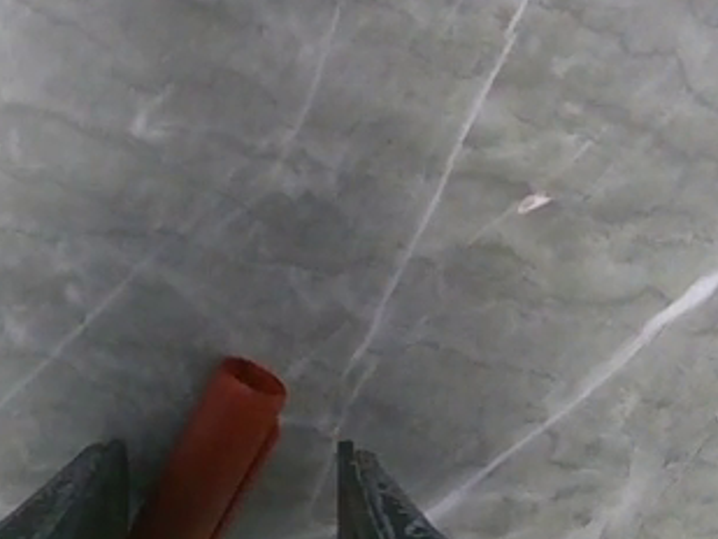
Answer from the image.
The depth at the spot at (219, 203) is 14 centimetres.
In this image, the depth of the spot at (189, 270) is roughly 14 centimetres.
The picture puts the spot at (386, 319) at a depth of 15 centimetres.
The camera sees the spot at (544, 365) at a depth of 16 centimetres.
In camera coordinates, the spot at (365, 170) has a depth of 14 centimetres.
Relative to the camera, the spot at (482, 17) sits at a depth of 14 centimetres.
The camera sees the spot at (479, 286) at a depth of 15 centimetres.
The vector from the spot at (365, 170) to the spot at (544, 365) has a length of 5 centimetres.
